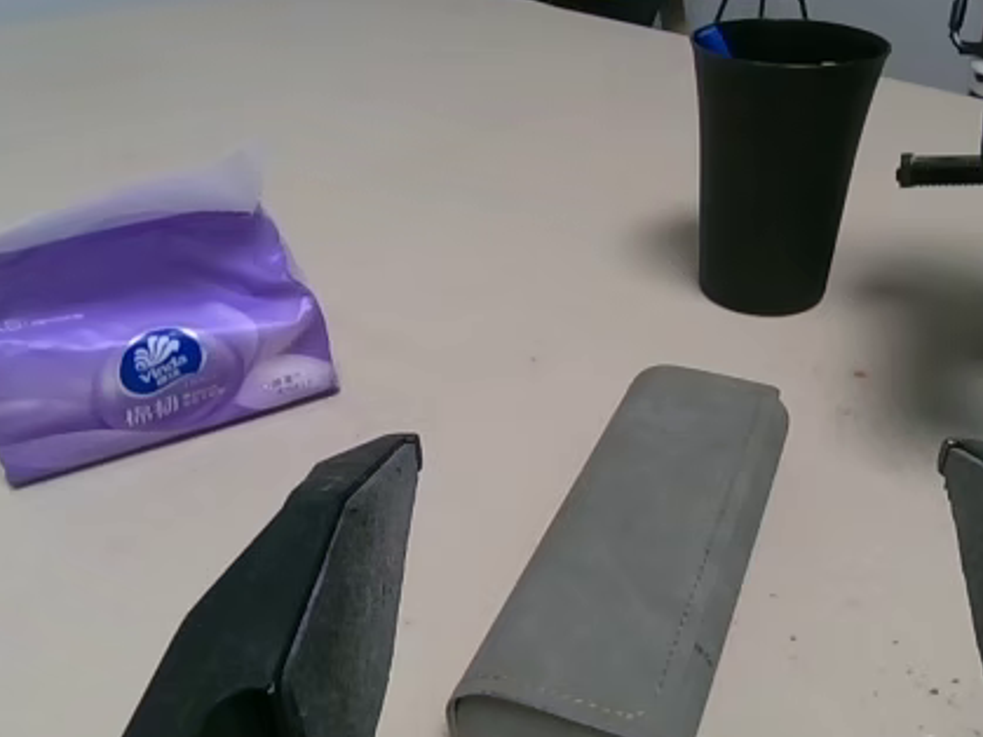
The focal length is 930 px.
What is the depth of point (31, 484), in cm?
31.6
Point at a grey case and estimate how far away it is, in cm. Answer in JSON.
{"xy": [582, 693], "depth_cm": 21.8}
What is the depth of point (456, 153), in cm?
59.1
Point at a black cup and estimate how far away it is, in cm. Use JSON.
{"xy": [787, 99], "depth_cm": 35.5}
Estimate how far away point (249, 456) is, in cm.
33.0
